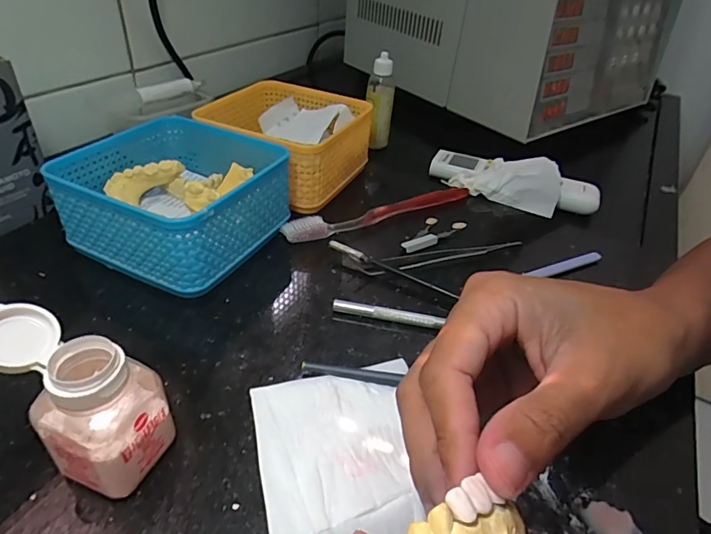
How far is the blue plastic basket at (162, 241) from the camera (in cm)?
35.9
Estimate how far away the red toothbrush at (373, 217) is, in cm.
41.7
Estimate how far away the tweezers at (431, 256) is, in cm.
36.7
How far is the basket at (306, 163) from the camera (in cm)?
45.0
